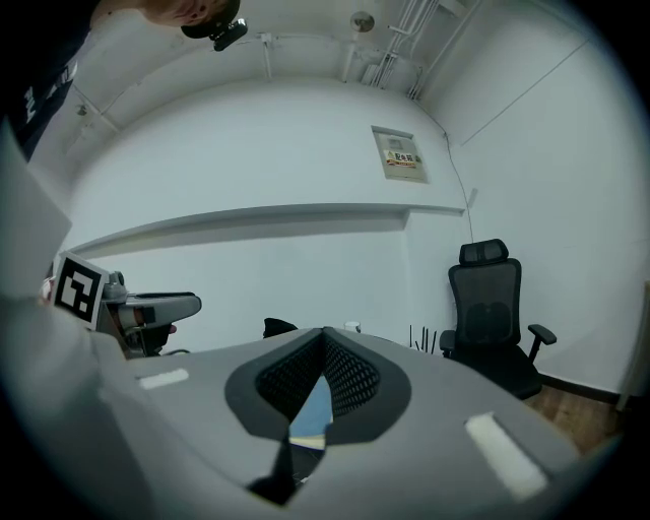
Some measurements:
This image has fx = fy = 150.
What's the distance from my viewpoint to the point at <367, 328> in centimeters? Just the number.
Answer:
99.4
How far is the point at <457, 226> from me, looking through this camera in centimeters? Just the number.
Answer:
109.1
How far does the point at <238, 307> lie from the point of view of this shot in centimeters? Just the number.
Answer:
88.3
What's the camera's distance to the point at <365, 267> in centimeters? Just the number.
Answer:
103.7
distance from camera to the point at <284, 261> in centimeters? Just the number.
Answer:
96.1
Not the pixel distance, the real one: how far is the point at <368, 226> from the point at <333, 222> in centimeters? Just the number.
Answer:
25.4
Say whether the point at <333, 222> is located less than 200 centimetres from the camera that shot this.
Answer:
yep
What is the depth value of the point at <368, 226> in centimeters? Just the number.
Answer:
107.2
